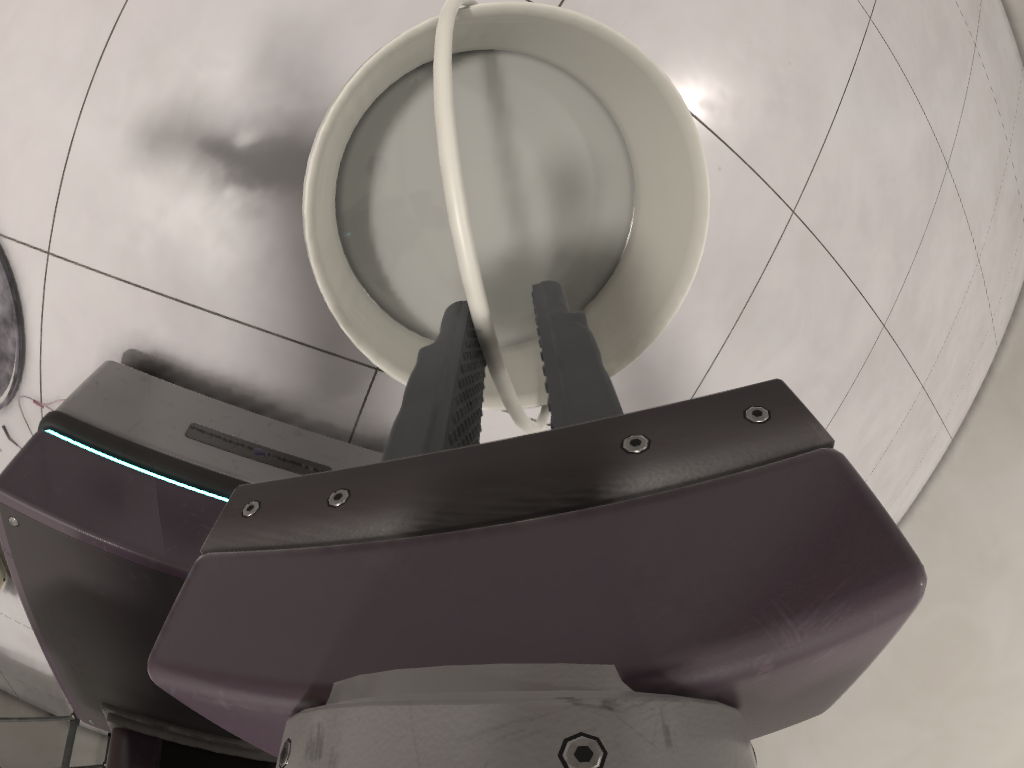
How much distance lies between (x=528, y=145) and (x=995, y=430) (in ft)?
6.155

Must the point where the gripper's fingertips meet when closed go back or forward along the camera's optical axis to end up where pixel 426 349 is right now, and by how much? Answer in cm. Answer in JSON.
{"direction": "back", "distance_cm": 3.9}

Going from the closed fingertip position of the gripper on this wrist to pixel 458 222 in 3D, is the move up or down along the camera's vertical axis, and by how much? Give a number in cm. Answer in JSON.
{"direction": "up", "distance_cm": 2.6}

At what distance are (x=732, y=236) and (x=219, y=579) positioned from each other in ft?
1.927

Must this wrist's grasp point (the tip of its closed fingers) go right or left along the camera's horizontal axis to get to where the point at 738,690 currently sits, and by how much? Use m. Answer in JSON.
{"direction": "right", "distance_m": 0.026}

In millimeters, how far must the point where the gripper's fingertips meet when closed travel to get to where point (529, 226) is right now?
176

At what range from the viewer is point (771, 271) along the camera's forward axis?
544mm

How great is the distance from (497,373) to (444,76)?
4.45 inches

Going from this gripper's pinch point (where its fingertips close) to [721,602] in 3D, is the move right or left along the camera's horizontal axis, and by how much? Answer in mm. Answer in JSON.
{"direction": "right", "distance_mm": 24}

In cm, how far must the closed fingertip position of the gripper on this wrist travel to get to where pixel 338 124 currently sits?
14.7

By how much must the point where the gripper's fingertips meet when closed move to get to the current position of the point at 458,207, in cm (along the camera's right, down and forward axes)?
(-1.6, -3.1, -4.2)

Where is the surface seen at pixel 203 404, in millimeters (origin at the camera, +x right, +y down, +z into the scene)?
(-292, 19, 368)

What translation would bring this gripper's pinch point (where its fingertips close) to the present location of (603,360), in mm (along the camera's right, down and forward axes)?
(66, 10, 135)

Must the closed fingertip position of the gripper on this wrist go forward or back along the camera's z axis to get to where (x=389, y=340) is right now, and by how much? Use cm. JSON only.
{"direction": "forward", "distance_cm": 11.0}

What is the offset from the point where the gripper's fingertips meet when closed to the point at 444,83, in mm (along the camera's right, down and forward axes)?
(-22, -78, -49)

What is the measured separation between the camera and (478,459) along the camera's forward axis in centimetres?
7.5

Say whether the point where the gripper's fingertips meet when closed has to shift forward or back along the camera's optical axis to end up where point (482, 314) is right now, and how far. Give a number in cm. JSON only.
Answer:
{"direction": "back", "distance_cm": 2.5}

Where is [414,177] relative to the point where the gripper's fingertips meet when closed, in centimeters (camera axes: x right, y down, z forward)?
(-6.7, -11.7, 11.0)

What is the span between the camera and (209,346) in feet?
1.292

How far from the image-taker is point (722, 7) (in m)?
0.364
